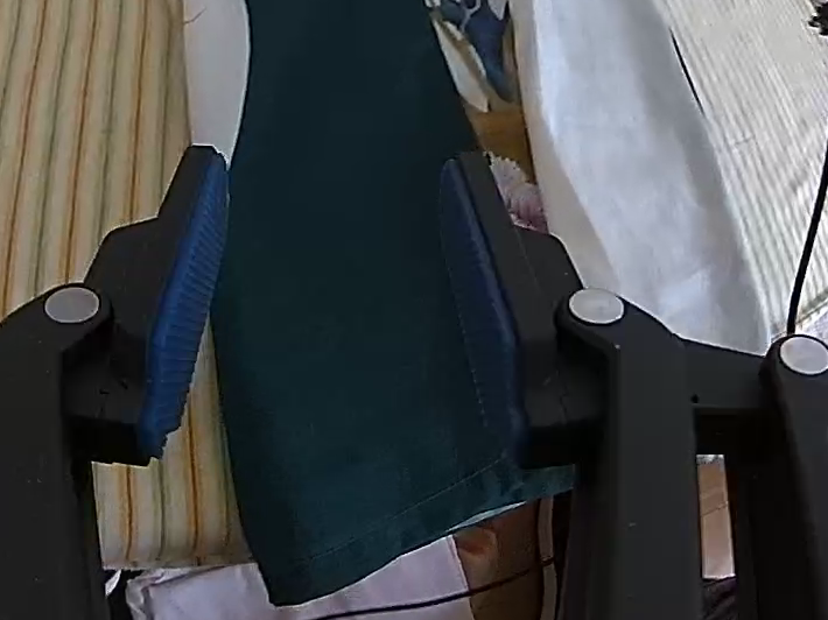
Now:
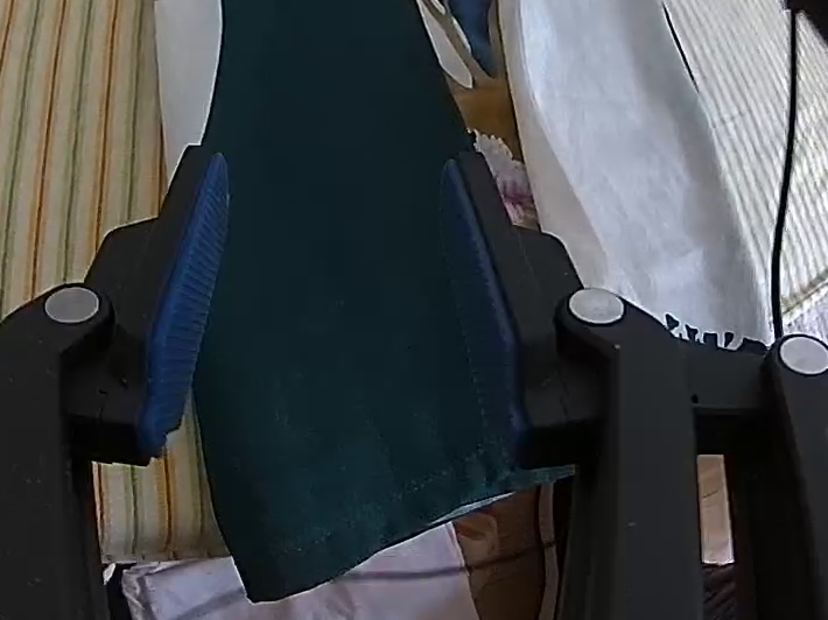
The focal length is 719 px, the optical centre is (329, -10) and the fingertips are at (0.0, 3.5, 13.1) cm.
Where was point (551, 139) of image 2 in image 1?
[563, 163]
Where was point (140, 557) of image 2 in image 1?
[159, 564]
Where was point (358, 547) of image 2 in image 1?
[378, 553]
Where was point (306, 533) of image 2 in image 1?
[329, 540]
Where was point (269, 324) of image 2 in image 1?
[293, 338]
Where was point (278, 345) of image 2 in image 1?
[301, 358]
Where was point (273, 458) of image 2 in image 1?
[297, 467]
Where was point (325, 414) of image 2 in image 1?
[348, 425]
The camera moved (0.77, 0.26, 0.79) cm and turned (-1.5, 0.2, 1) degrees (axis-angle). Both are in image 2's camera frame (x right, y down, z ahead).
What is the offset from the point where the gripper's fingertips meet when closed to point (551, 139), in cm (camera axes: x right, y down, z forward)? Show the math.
Same point in image 1: (563, 163)
Lens distortion: too large to triangulate
Depth by eye ~ 25.6 cm
Right of the camera ~ 8.3 cm
Down from the camera ~ 5.6 cm
From the fingertips = (right, down, depth) - fingertips = (8.3, 5.6, 25.6) - (0.0, 3.5, 13.1) = (8.3, 2.1, 12.5) cm
Would the fingertips close on that exact spot? no
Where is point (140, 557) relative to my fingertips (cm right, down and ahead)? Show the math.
Same point in image 1: (159, 564)
Lens distortion: too large to triangulate
Depth by eye ~ 14.6 cm
Right of the camera ~ -5.2 cm
Down from the camera ~ 15.6 cm
From the fingertips = (right, down, depth) - fingertips = (-5.2, 15.6, 14.6) - (0.0, 3.5, 13.1) = (-5.2, 12.1, 1.5) cm
Would the fingertips close on that exact spot? no
